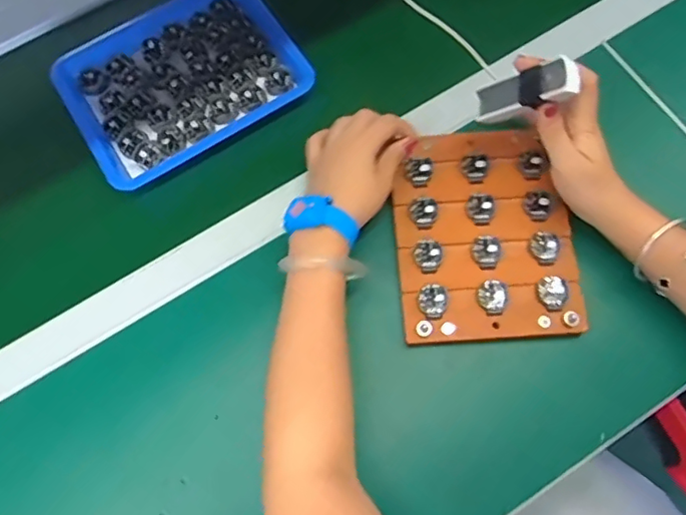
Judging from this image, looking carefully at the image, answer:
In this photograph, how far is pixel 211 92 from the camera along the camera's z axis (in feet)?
1.861

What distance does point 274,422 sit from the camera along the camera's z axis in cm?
35.6

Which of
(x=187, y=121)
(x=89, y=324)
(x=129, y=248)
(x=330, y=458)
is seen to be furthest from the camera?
(x=129, y=248)

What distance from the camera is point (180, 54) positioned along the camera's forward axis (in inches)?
23.04

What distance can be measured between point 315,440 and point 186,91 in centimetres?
37.9

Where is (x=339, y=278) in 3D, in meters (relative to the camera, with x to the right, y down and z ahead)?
(-0.002, 0.015, 0.430)

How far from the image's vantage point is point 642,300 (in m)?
0.460

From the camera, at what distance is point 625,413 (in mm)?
458

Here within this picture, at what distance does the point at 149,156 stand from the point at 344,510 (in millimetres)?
374

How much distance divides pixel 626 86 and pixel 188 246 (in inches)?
17.64

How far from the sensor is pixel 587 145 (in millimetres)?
441

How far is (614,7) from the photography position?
98.7 cm

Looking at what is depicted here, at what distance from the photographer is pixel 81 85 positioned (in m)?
0.576

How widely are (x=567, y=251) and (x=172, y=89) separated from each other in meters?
0.400

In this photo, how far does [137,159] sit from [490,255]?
13.20 inches

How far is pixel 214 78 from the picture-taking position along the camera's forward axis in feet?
1.882

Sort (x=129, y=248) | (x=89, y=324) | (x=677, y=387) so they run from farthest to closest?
(x=129, y=248)
(x=89, y=324)
(x=677, y=387)

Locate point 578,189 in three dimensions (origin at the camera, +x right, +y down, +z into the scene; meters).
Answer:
(0.186, -0.053, 0.450)

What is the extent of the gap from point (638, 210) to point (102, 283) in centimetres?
66.4

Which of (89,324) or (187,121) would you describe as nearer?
(89,324)

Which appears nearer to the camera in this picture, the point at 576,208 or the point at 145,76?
the point at 576,208

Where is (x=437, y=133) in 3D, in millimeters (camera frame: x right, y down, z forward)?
(89, -117, 544)

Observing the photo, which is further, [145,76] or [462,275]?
[145,76]
